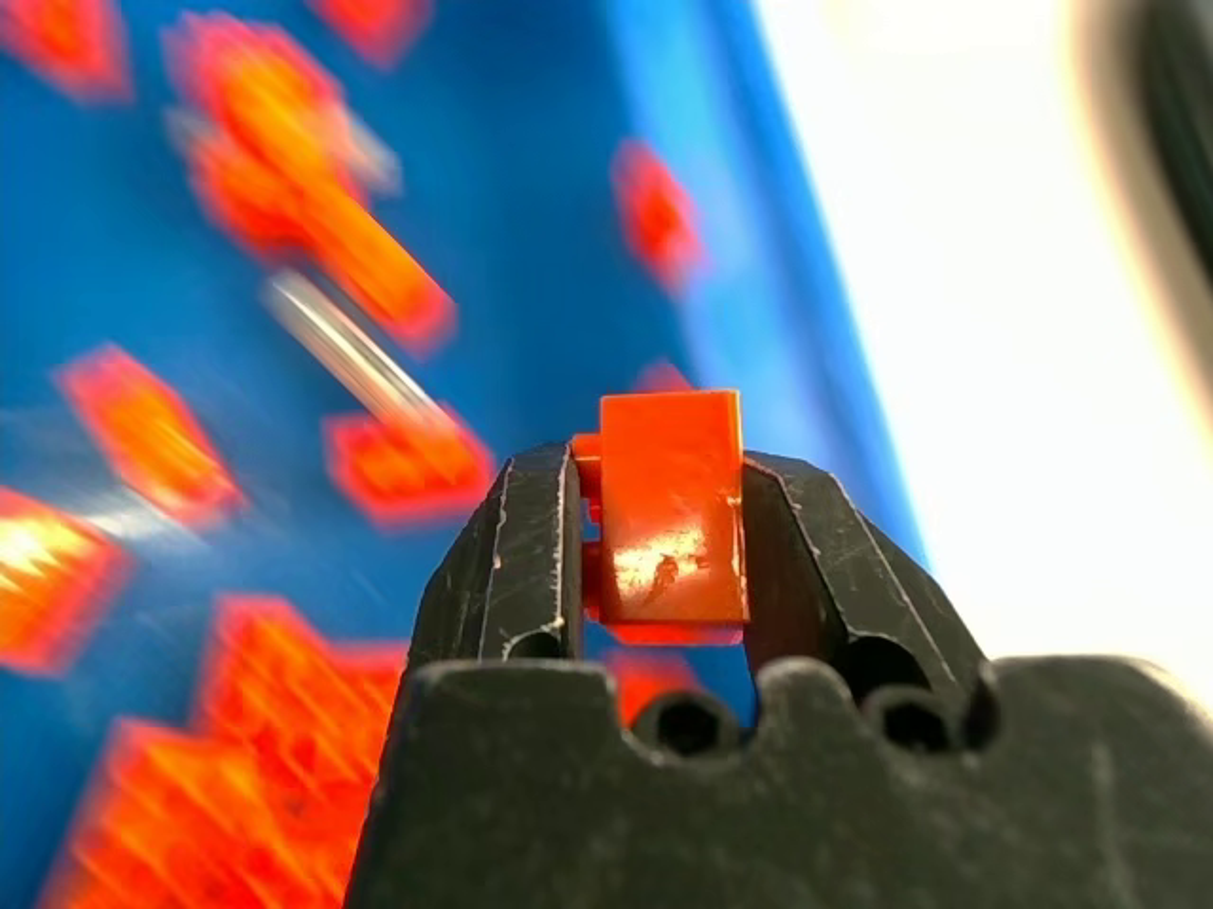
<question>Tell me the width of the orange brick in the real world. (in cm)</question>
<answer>My estimate is 1.9 centimeters.</answer>
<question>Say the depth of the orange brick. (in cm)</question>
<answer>10.4 centimeters from the camera.</answer>
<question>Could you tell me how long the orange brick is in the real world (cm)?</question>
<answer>I'd guess 3.3 centimeters.</answer>
